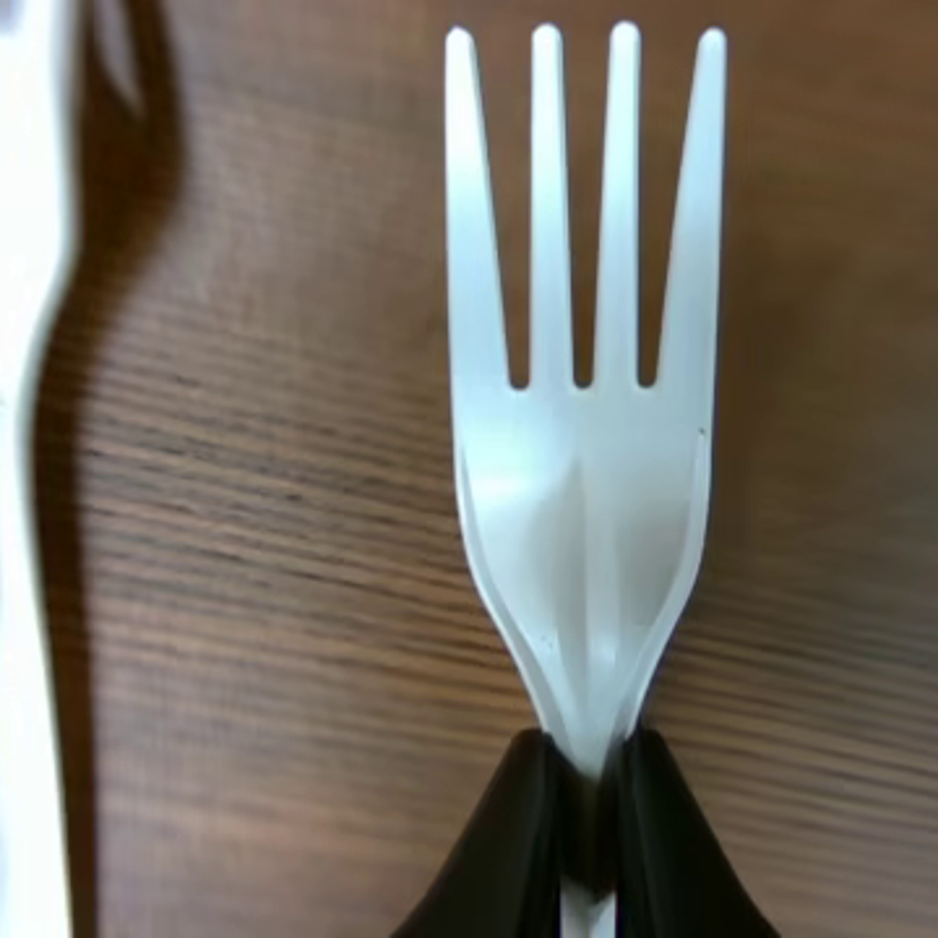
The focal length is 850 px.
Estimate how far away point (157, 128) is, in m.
0.096
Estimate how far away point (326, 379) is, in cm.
10.4
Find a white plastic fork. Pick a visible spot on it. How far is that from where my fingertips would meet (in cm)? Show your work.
Where the fingertips would meet: pixel (587, 770), depth: about 9.5 cm
White plastic fork: pixel (579, 457), depth: about 10.6 cm
Forward = object depth - fingertip depth = 10.6 - 9.5 = 1.1 cm
Right of the fingertips: about -0.1 cm
Down from the fingertips: about -3.5 cm
Total distance = sqrt(forward^2 + right^2 + down^2) = sqrt(1.1^2 + (-0.1)^2 + (-3.5)^2) = 3.7 cm
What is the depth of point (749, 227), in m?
0.107
